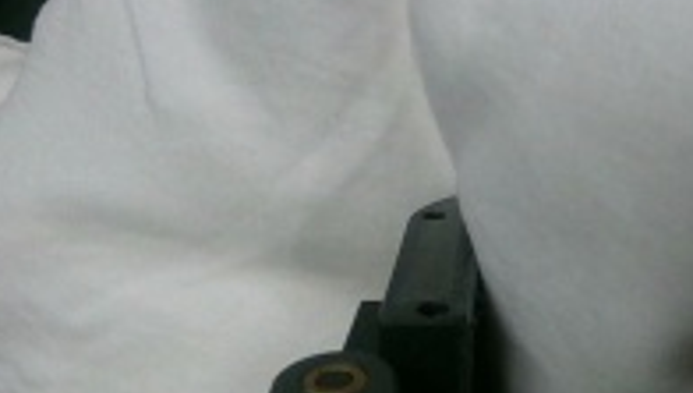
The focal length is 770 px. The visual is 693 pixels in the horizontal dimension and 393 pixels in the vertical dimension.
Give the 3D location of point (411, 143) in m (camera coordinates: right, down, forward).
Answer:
(0.008, -0.006, 0.093)

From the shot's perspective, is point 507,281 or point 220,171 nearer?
point 507,281

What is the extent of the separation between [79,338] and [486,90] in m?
0.067

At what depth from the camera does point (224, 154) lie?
10.2 cm

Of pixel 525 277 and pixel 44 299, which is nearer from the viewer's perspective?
pixel 525 277

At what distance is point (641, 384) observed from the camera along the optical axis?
0.066 meters

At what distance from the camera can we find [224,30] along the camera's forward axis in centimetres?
10.2

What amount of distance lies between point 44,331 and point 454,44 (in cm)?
7.1

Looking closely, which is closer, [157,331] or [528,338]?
[528,338]

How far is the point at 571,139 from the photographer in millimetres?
63

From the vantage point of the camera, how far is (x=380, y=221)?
96mm

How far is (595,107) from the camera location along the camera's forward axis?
0.196 feet

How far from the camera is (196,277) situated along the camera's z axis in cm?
10.4

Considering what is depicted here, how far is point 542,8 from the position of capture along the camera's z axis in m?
0.065

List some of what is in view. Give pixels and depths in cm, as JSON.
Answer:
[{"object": "cloth", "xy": [599, 334], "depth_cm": 6.7}]

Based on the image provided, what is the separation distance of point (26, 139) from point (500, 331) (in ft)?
0.259

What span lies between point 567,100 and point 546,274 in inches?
0.66

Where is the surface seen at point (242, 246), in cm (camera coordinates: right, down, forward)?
(-1.3, 0.6, 10.2)
